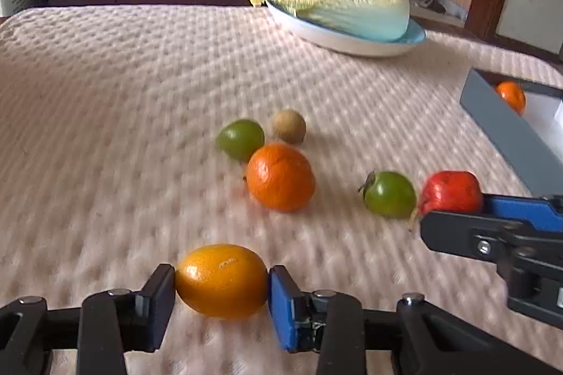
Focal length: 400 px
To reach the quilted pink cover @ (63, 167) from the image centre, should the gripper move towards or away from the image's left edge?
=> towards
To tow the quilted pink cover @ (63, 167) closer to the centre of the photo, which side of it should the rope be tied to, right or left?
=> right
